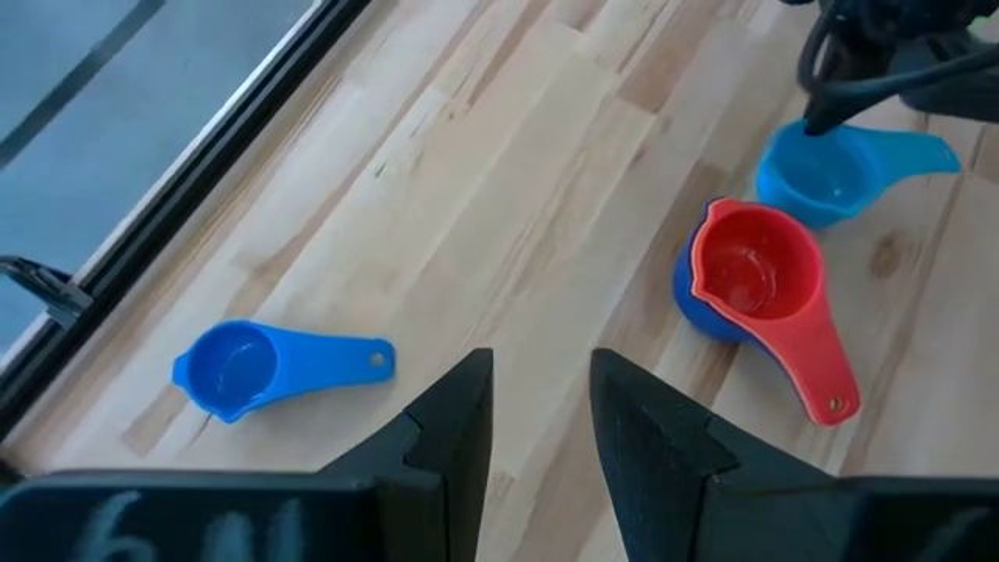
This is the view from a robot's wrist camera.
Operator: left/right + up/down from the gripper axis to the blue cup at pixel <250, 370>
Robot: It's 18.3 cm left and 11.7 cm down.
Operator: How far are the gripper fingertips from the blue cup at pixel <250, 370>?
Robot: 29.9 cm, roughly.
